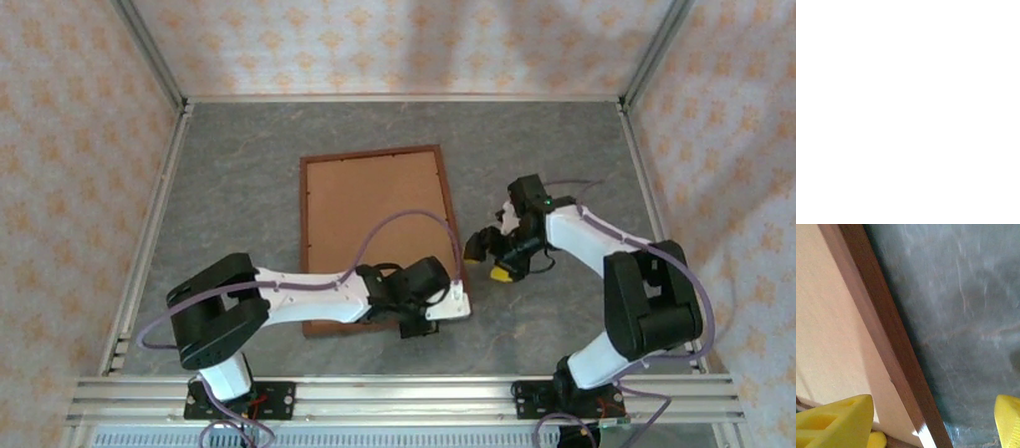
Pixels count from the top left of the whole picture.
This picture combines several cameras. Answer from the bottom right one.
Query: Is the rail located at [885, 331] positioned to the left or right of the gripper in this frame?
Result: left
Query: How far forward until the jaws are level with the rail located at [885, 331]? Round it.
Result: 3 cm
